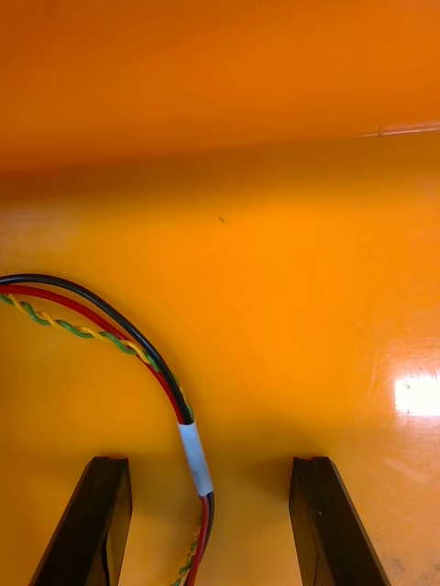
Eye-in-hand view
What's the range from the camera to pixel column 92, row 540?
About 2.9 inches
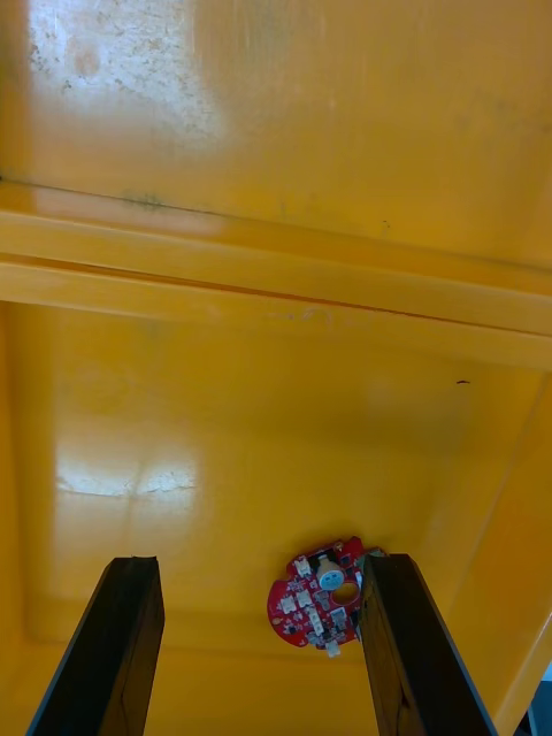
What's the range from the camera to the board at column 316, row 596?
About 11.6 inches
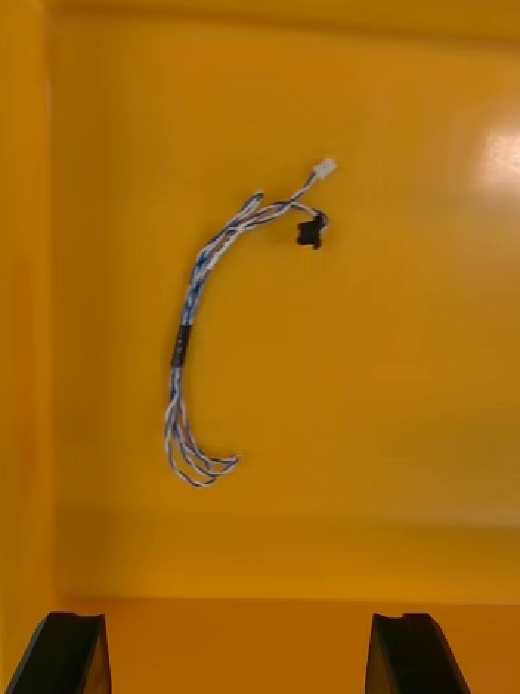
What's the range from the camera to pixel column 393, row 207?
About 9.9 inches
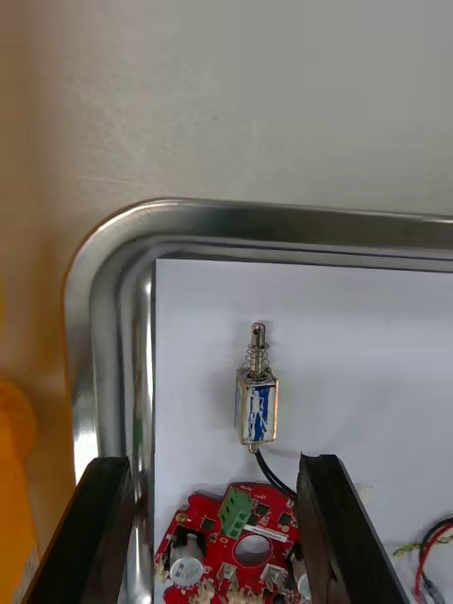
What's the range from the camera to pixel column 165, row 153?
About 5.6 inches
